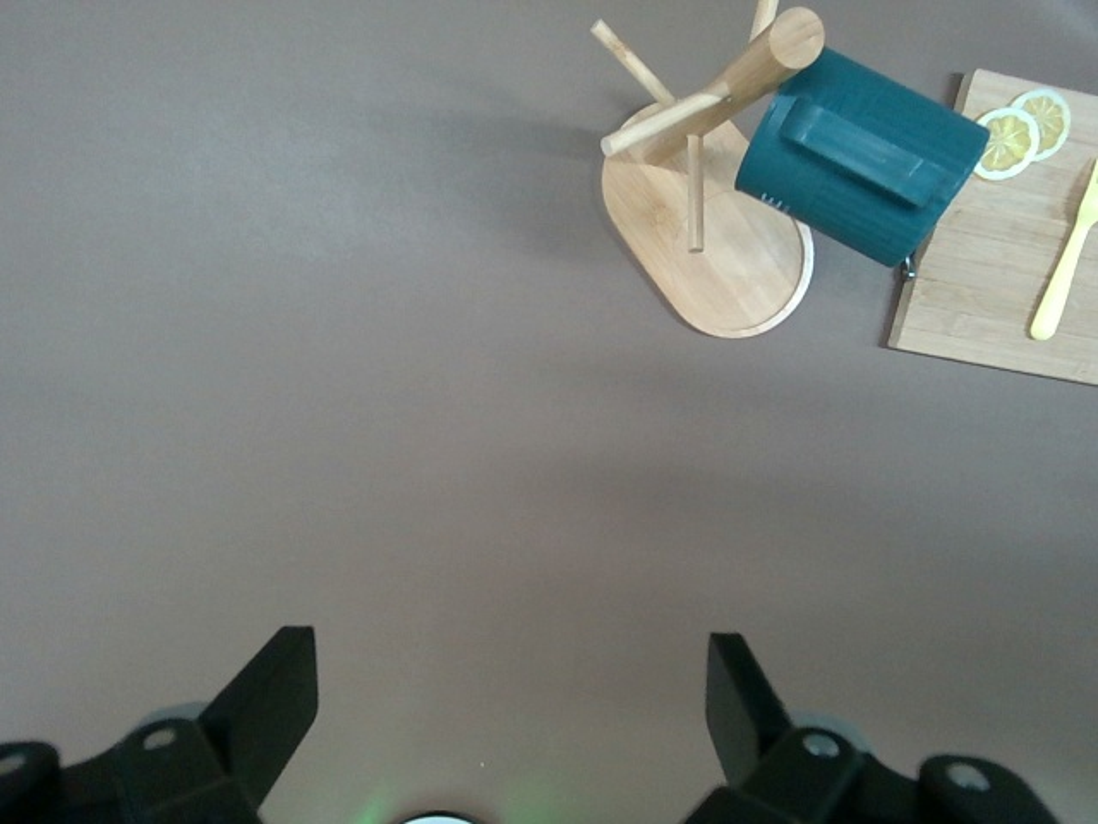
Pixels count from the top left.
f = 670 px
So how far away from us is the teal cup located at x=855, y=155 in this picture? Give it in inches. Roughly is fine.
12 inches or so.
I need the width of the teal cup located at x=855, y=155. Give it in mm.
Approximately 92 millimeters.
